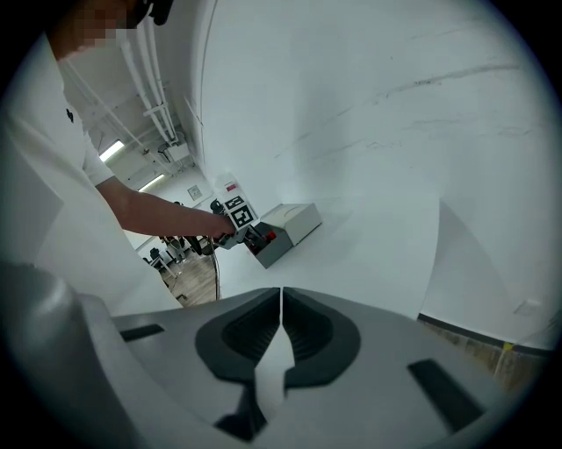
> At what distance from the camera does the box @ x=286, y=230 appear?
Approx. 36.4 cm.
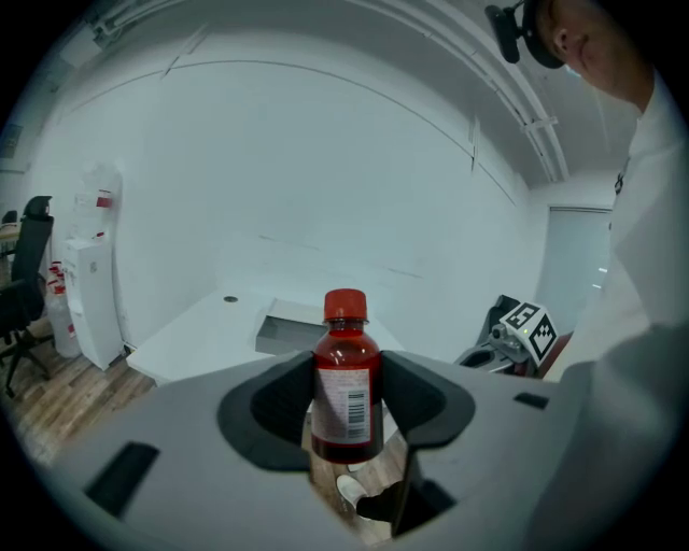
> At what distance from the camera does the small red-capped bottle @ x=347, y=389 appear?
Approx. 7.6 cm.
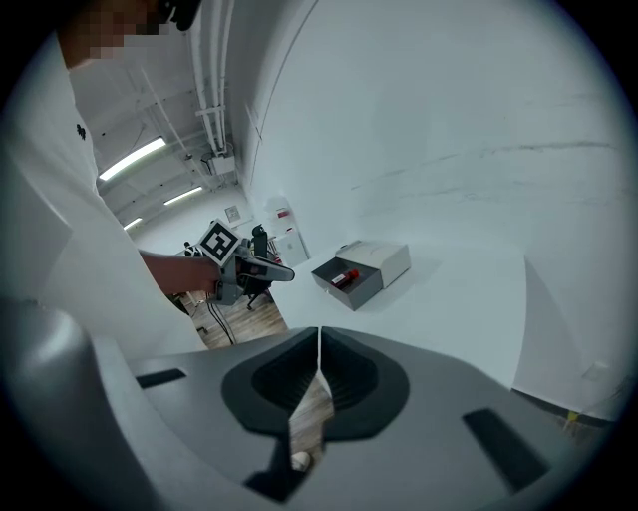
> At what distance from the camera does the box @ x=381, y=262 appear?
Approx. 36.5 cm.
